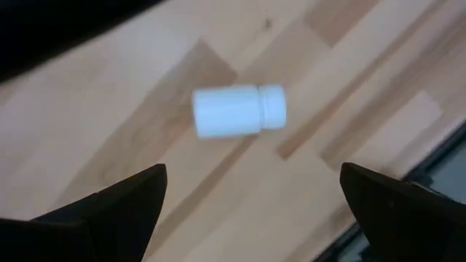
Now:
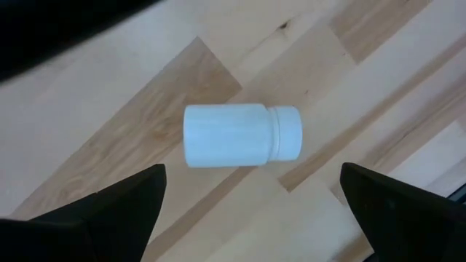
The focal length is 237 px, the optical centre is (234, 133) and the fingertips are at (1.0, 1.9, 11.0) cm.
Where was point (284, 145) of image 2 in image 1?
[272, 114]
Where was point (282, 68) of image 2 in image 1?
[269, 56]
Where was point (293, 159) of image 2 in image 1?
[281, 126]
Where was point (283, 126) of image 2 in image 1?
[270, 101]
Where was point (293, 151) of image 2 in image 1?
[279, 120]
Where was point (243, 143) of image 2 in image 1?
[241, 115]
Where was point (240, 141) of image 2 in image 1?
[238, 114]
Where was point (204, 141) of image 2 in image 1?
[211, 115]
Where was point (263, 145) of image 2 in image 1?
[255, 116]
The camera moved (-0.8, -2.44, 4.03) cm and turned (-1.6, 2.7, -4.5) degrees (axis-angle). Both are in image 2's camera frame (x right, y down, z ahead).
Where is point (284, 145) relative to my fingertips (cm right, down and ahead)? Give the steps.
Match in image 1: (272, 114)
Lens distortion: small
With the camera's turn undone = (272, 114) rotated by (1.6, -2.7, 4.5) degrees = (262, 110)
Shift in y = 110 - 145 = -35 px
Pixels from centre = 110 - 133 = -23 px
Depth = (focal length * move down - pixels from centre * move ahead) / shift = (237 * (-2.44) - (-23) * 4.03) / (-35) = (-578.28 - (-92.69)) / (-35) = -485.59 / (-35) = 13.9 cm
Right of the camera = (x - centre x) * depth / focal length = (284 - 234) * 13.9 / 237 = 2.9 cm
Down from the camera = (y - centre y) * depth / focal length = (145 - 133) * 13.9 / 237 = 0.7 cm
From the fingertips = (right, down, depth) - fingertips = (2.9, 0.7, 13.9) - (1.0, 1.9, 11.0) = (1.9, -1.2, 2.9) cm
Would the fingertips close on that exact spot? no
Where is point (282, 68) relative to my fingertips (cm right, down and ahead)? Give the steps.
Match in image 1: (269, 56)
Lens distortion: small
With the camera's turn undone = (269, 56) rotated by (1.6, -2.7, 4.5) degrees = (264, 52)
Shift in x = 264 - 282 = -18 px
Pixels from centre = 264 - 234 = 30 px
Depth = (focal length * move right - pixels from centre * move ahead) / shift = (237 * (-0.8) - 30 * 4.03) / (-18) = (-189.6 - 120.9) / (-18) = -310.5 / (-18) = 17.2 cm
Right of the camera = (x - centre x) * depth / focal length = (282 - 234) * 17.2 / 237 = 3.5 cm
Down from the camera = (y - centre y) * depth / focal length = (68 - 133) * 17.2 / 237 = -4.7 cm
From the fingertips = (right, down, depth) - fingertips = (3.5, -4.7, 17.2) - (1.0, 1.9, 11.0) = (2.5, -6.6, 6.2) cm
Would the fingertips close on that exact spot? no
